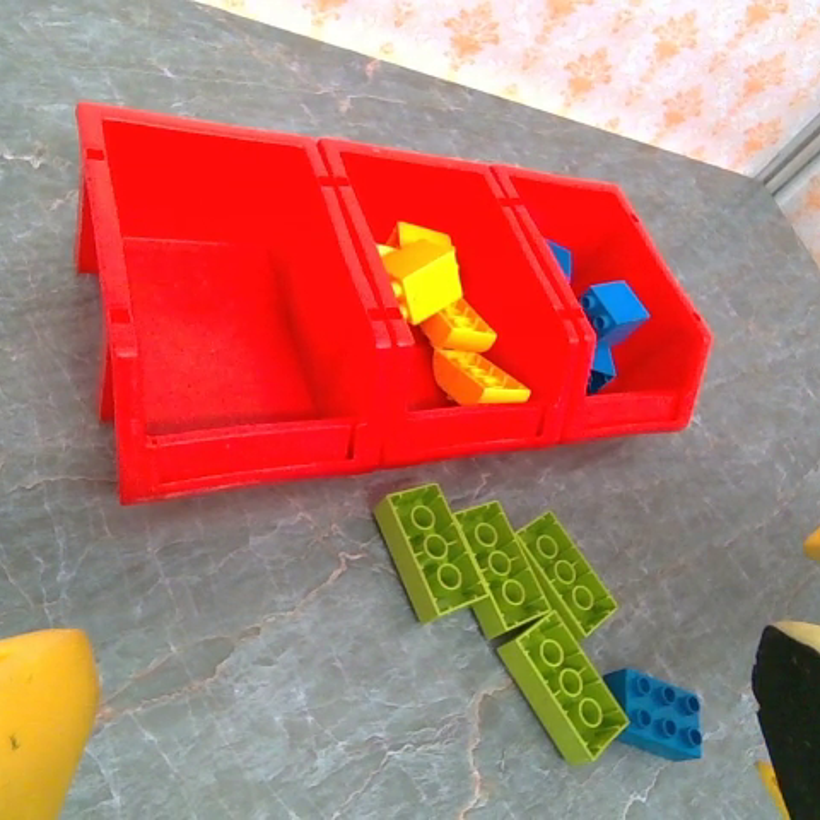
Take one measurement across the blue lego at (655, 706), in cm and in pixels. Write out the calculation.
Real span ≈ 3.5 cm
Opposite edges: (640, 747), (665, 682)
Span in pixels = √((665 - 640)² + (747 - 682)²) = 70 px
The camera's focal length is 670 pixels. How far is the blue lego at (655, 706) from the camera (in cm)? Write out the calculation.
Distance from the camera = focal length × real span / span in pixels = 670 × 3.5 / 70 = 33.5 cm
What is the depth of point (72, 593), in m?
0.273
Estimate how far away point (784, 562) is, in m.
0.477
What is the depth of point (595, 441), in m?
0.456
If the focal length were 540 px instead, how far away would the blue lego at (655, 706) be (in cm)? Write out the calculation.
Distance from the camera = focal length × real span / span in pixels = 540 × 3.5 / 70 = 27.0 cm
